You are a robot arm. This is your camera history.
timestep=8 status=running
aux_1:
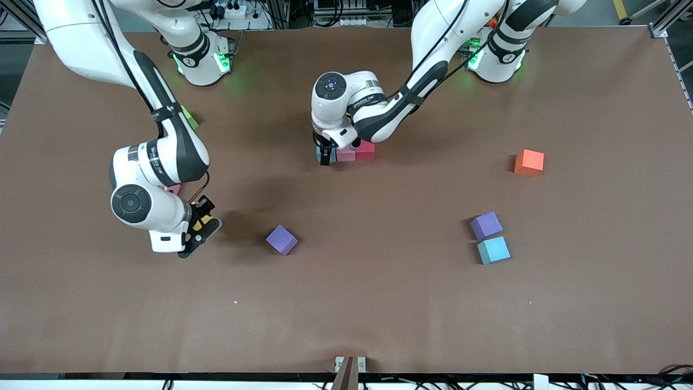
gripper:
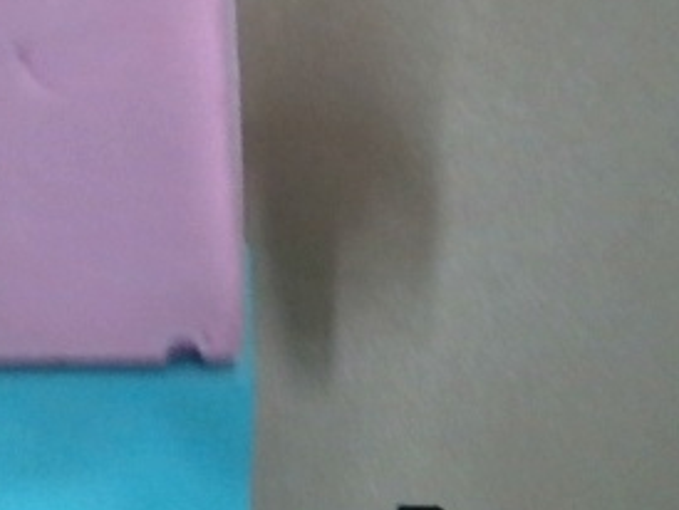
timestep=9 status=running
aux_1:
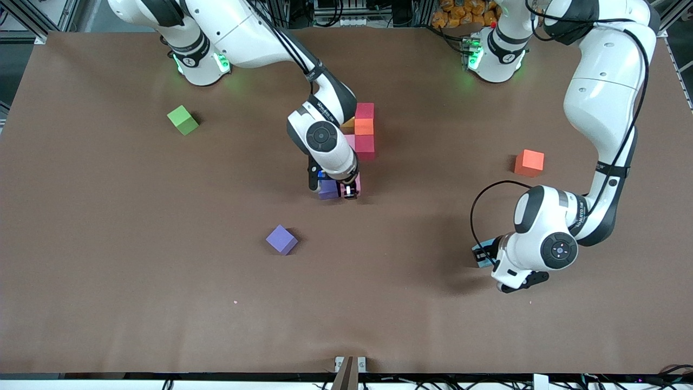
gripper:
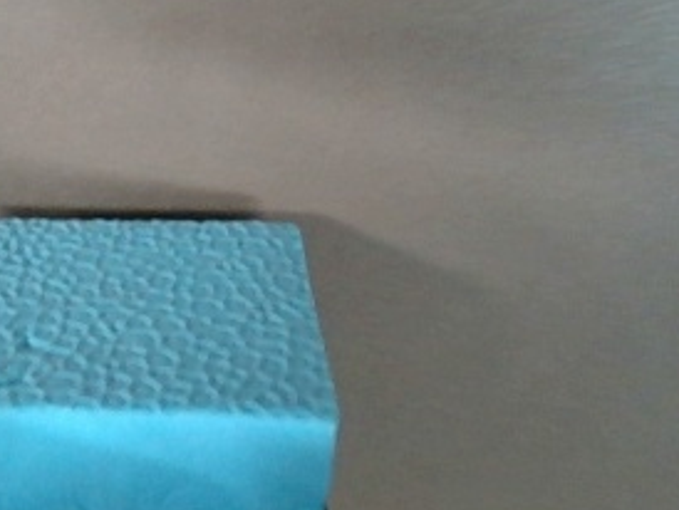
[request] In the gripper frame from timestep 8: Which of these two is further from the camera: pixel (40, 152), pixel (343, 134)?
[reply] Pixel (343, 134)
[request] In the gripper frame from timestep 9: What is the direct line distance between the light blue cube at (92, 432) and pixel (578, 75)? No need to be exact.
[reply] 11 centimetres
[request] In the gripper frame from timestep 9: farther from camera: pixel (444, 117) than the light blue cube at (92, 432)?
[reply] Yes
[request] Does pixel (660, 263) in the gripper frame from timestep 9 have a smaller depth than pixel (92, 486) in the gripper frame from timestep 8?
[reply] No
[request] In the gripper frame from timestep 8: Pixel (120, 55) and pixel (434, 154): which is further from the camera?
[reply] Pixel (434, 154)
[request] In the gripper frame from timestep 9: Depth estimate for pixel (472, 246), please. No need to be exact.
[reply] 19 centimetres
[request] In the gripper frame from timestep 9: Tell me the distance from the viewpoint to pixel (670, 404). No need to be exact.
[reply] 20 centimetres
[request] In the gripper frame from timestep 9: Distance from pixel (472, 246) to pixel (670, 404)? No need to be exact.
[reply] 5 centimetres
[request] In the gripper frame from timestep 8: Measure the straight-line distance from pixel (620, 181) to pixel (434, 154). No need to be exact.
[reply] 3 centimetres
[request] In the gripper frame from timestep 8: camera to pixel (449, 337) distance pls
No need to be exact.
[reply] 19 centimetres
